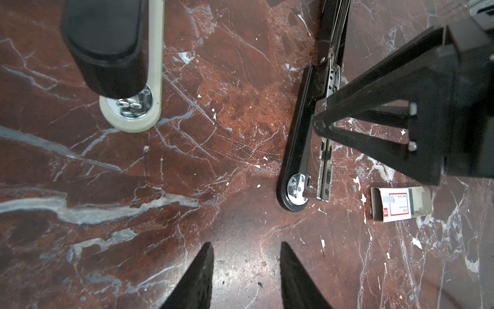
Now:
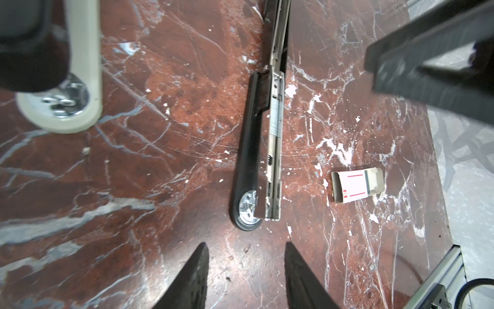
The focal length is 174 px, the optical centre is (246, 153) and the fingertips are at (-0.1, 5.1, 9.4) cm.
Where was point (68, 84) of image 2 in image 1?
[142, 90]
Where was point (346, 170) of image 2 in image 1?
[387, 187]
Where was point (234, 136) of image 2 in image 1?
[273, 143]
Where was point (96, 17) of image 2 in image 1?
[161, 30]
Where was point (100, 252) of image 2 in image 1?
[152, 241]
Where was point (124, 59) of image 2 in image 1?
[181, 67]
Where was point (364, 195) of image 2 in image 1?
[407, 215]
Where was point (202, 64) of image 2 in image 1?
[248, 72]
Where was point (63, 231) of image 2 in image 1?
[124, 218]
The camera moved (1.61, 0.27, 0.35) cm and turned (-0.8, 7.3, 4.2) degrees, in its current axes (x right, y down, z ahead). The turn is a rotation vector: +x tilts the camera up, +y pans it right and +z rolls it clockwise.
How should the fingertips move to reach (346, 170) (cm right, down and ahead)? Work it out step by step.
Match in image 1: (387, 187)
Lens distortion: small
With the camera's turn undone = (387, 187) rotated by (0.8, -7.3, -4.2) degrees = (355, 173)
Shift in x = 355 − 346 = 9 px, too small to triangulate
Estimated depth ≈ 26.5 cm
Right of the camera ≈ 15.4 cm
Down from the camera ≈ 2.4 cm
From the fingertips = (right, down, depth) − fingertips = (15.4, 2.4, 26.5) − (-0.1, 5.1, 9.4) = (15.5, -2.7, 17.1) cm
Between the fingers? no
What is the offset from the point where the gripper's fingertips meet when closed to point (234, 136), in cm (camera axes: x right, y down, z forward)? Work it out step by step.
Match in image 1: (273, 143)
Lens distortion: small
With the camera's turn undone = (273, 143) rotated by (0.8, -7.3, -4.2) degrees = (250, 140)
Shift in x = 250 − 234 = 16 px
Pixels from centre = 250 − 246 = 4 px
Depth = (focal length × move right − pixels from centre × move ahead) ÷ shift = (174 × 1.61 − 4 × 0.35) ÷ 16 = (280.14 − 1.4) ÷ 16 = 278.74 ÷ 16 = 17.4 cm
Right of the camera = (x − centre x) × depth ÷ focal length = (234 − 246) × 17.4 ÷ 174 = -1.2 cm
Down from the camera = (y − centre y) × depth ÷ focal length = (136 − 153) × 17.4 ÷ 174 = -1.7 cm
From the fingertips = (right, down, depth) − fingertips = (-1.2, -1.7, 17.4) − (-0.1, 5.1, 9.4) = (-1.1, -6.8, 8.0) cm
Between the fingers? no
